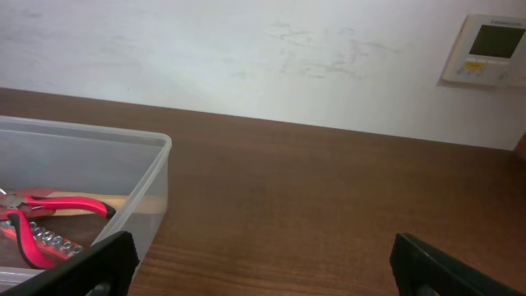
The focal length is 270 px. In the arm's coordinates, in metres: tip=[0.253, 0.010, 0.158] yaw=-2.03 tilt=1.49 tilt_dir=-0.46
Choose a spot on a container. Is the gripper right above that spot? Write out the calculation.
Container: pixel (68, 156)
Where the gripper would land: below the picture
Error right in the picture ≈ -0.225 m
Error up in the picture ≈ 0.207 m
Picture right, in the arm's axes = (cos(yaw), sin(yaw)) = (cos(-2.03), sin(-2.03)) = (-0.443, -0.896)
Picture up, in the arm's axes = (-sin(yaw), cos(yaw)) = (0.896, -0.443)
Move = error right × picture right + error up × picture up = -0.225 × (-0.443, -0.896) + 0.207 × (0.896, -0.443) = (0.285, 0.110) m
Goal = tip + move = (0.253, 0.010) + (0.285, 0.110) = (0.538, 0.120) m
Length of the move = √(0.285² + 0.110²) = 0.305 m
Lined up (within 0.02 m)? 0.305 ≥ 0.02, so no
